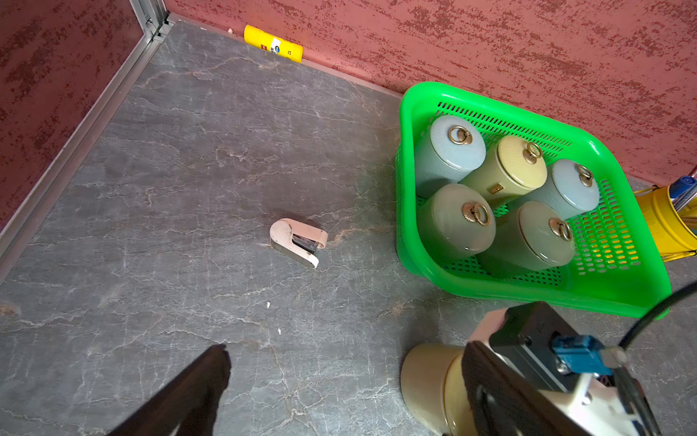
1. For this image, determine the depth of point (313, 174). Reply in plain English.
It's roughly 34.8cm from the lens.
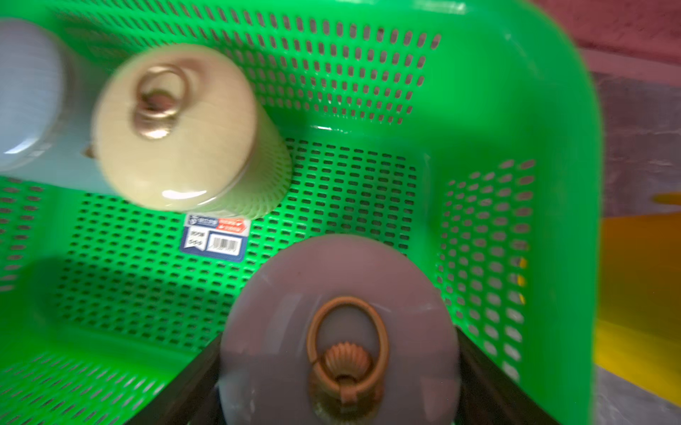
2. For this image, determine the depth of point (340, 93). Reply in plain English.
It's roughly 16.8cm from the lens.
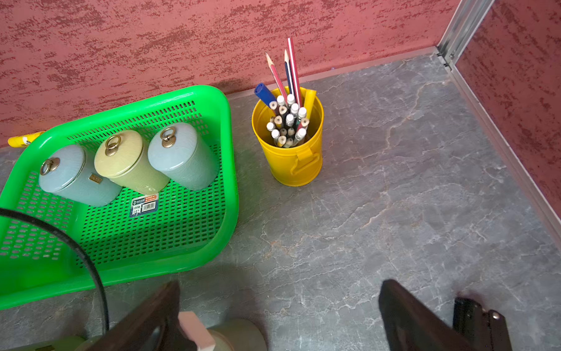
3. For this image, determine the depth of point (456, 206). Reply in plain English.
It's roughly 30.5cm from the lens.
